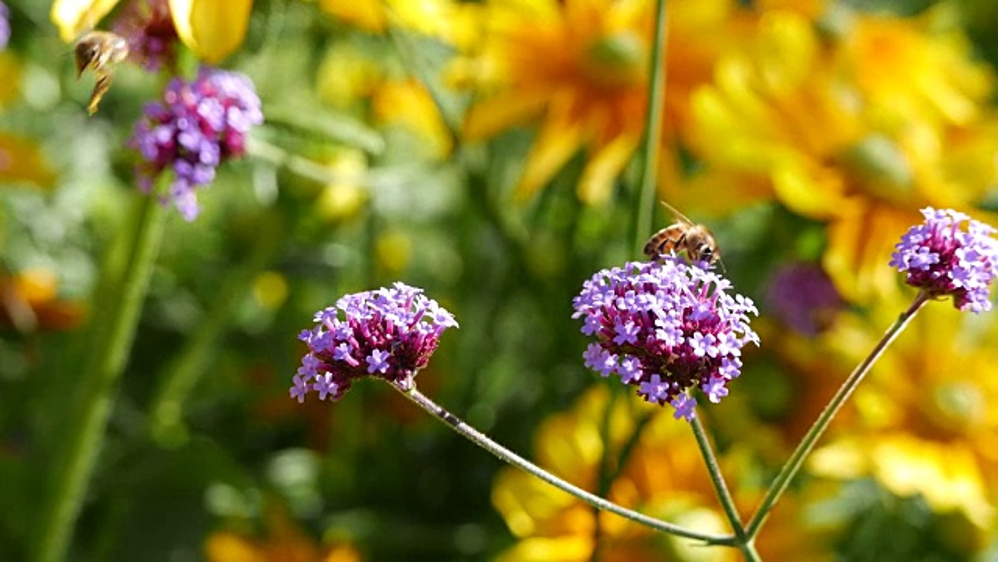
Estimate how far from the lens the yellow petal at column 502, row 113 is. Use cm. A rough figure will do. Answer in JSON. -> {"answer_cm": 68}
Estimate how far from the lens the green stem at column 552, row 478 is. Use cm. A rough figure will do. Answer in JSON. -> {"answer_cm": 40}
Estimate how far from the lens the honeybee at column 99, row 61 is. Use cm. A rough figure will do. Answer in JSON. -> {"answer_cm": 48}
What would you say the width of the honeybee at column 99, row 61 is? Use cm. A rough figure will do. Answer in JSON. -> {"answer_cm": 1}
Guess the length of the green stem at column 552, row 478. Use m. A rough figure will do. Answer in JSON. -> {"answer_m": 0.06}
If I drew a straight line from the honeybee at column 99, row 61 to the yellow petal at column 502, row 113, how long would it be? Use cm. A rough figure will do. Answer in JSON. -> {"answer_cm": 22}
